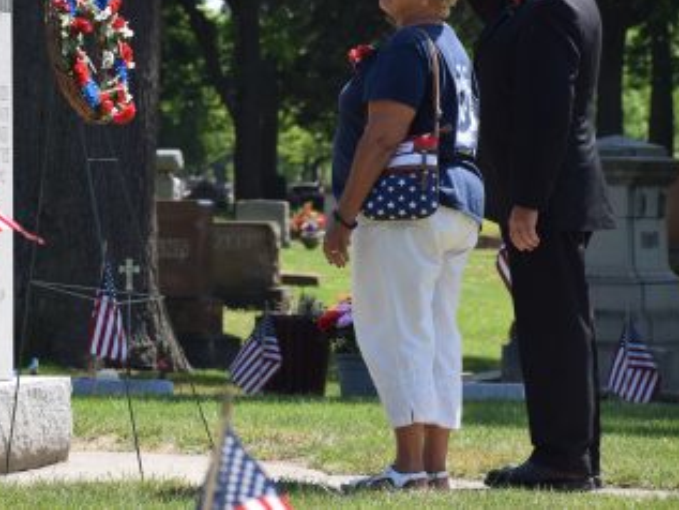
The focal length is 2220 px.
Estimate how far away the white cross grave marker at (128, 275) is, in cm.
1681.2
